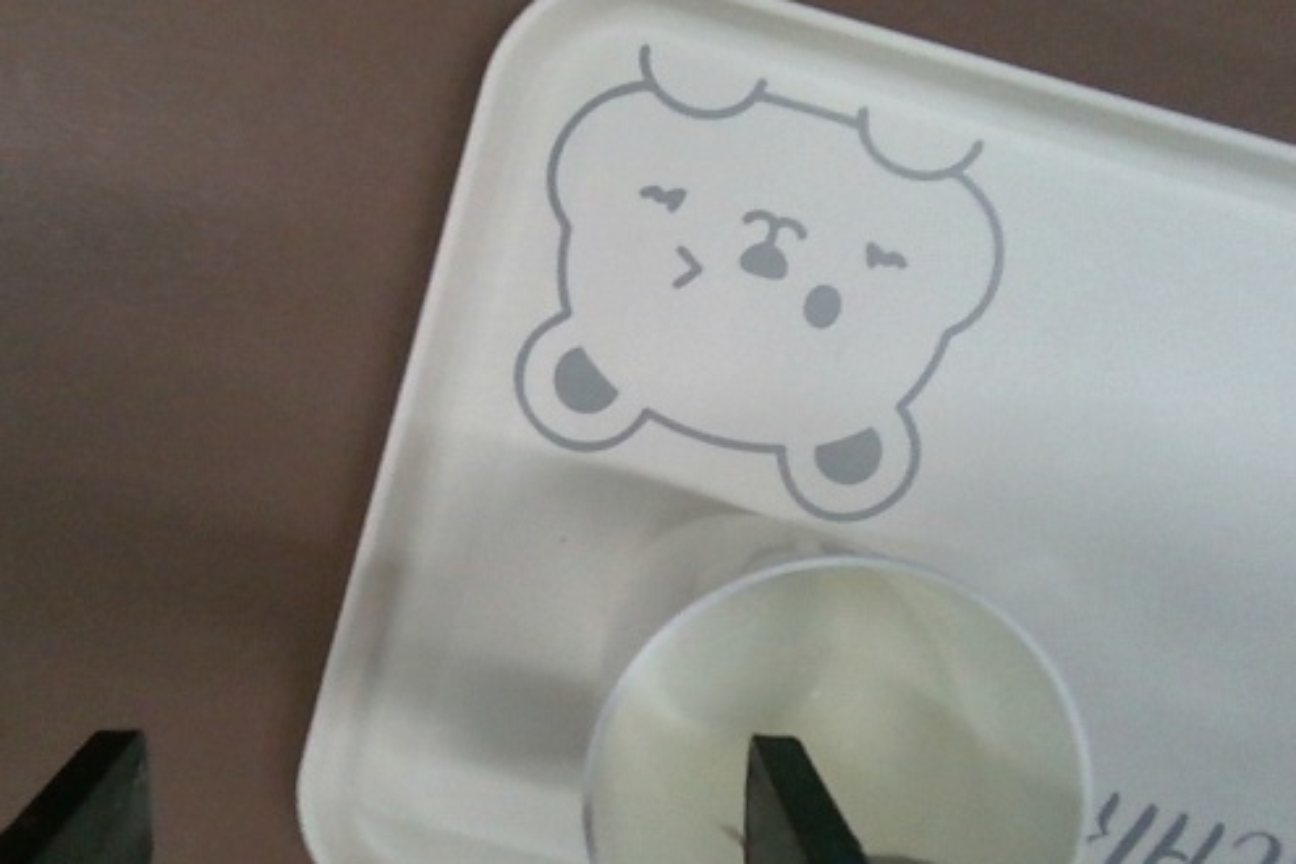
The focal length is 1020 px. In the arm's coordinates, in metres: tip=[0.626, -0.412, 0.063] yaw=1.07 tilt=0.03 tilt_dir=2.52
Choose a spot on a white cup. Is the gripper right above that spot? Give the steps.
White cup: pixel (936, 723)
Where the gripper would land: (466, 657)
Offset right in the picture ≈ 0.099 m
Offset up in the picture ≈ -0.010 m
Picture right, in the arm's axes = (cos(yaw), sin(yaw)) = (cos(1.07), sin(1.07)) = (0.480, 0.877)
Picture up, in the arm's axes = (-sin(yaw), cos(yaw)) = (-0.877, 0.480)
Move = offset right * picture right + offset up * picture up = 0.099 * (0.480, 0.877) + (-0.010) * (-0.877, 0.480) = (0.056, 0.082) m
New position = tip + move = (0.626, -0.412) + (0.056, 0.082) = (0.682, -0.330) m
Distance to move = sqrt(0.056^2 + 0.082^2) = 0.099 m
Lined up (within 0.02 m)? 0.099 >= 0.02, so no
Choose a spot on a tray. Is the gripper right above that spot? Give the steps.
Tray: pixel (1045, 370)
Where the gripper would land: (466, 657)
Offset right in the picture ≈ 0.133 m
Offset up in the picture ≈ 0.064 m
Picture right, in the arm's axes = (cos(yaw), sin(yaw)) = (cos(1.07), sin(1.07)) = (0.480, 0.877)
Picture up, in the arm's axes = (-sin(yaw), cos(yaw)) = (-0.877, 0.480)
Move = offset right * picture right + offset up * picture up = 0.133 * (0.480, 0.877) + 0.064 * (-0.877, 0.480) = (0.008, 0.147) m
New position = tip + move = (0.626, -0.412) + (0.008, 0.147) = (0.634, -0.265) m
Distance to move = sqrt(0.008^2 + 0.147^2) = 0.147 m
Lined up (within 0.02 m)? 0.147 >= 0.02, so no
